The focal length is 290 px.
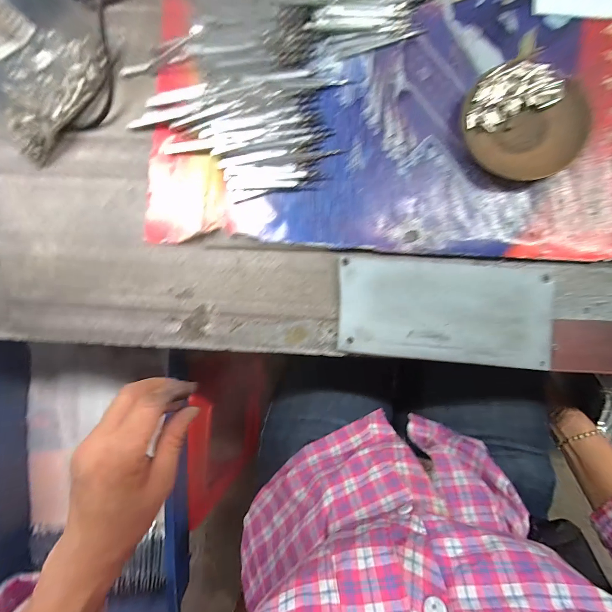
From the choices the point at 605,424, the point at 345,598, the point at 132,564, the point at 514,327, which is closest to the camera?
the point at 345,598

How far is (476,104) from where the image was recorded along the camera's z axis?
0.912 ft

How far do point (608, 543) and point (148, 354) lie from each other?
0.654m

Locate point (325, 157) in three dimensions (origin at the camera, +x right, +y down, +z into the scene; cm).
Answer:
(2.1, -15.4, 29.8)

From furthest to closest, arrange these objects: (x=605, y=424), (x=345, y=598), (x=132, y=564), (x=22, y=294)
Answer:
(x=605, y=424) > (x=132, y=564) > (x=22, y=294) > (x=345, y=598)

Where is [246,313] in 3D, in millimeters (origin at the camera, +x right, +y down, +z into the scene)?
(-61, 8, 296)

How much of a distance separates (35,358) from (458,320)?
0.609 metres

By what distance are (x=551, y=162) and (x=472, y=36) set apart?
0.154m

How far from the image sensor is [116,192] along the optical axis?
31.0 cm

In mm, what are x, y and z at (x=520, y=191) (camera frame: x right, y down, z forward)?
(212, -113, 284)

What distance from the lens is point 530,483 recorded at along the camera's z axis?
35.1cm

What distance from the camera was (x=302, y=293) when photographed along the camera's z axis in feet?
0.964

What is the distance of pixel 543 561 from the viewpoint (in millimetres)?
214

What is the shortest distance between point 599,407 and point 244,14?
3.624 feet

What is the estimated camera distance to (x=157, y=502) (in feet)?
0.699

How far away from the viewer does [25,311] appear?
0.990ft

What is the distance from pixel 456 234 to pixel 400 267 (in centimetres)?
6.5

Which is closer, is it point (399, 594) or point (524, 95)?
point (399, 594)

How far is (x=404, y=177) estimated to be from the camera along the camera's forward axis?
11.54 inches

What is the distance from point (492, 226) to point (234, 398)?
818mm

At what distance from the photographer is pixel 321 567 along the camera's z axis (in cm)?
22.6

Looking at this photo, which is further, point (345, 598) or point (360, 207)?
point (360, 207)

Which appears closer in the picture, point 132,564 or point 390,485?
point 390,485
